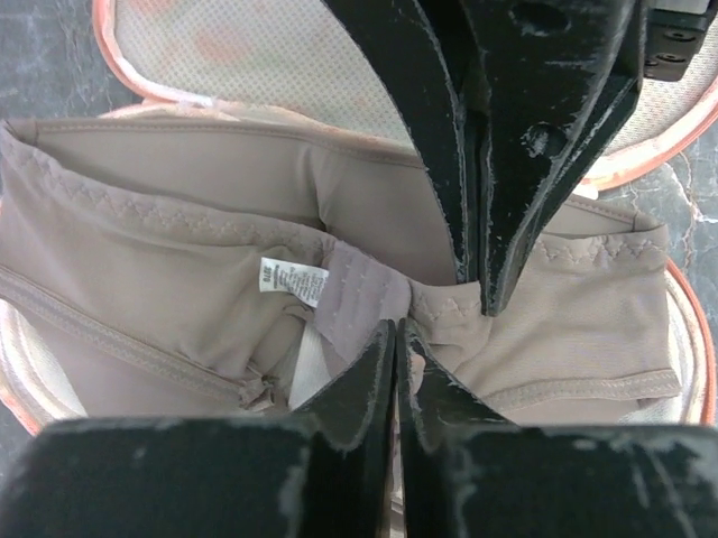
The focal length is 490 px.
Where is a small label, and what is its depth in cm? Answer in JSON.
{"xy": [297, 279], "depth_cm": 18.9}
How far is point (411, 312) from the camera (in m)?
0.152
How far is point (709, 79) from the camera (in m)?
0.217
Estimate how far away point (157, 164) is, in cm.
19.7
